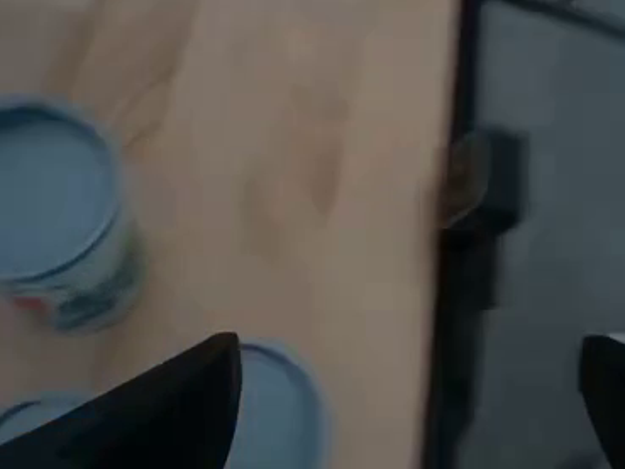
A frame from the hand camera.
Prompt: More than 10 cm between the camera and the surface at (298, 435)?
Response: Yes

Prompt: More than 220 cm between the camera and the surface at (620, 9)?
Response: No

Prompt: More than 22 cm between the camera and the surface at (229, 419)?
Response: No

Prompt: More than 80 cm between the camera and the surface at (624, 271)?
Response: Yes

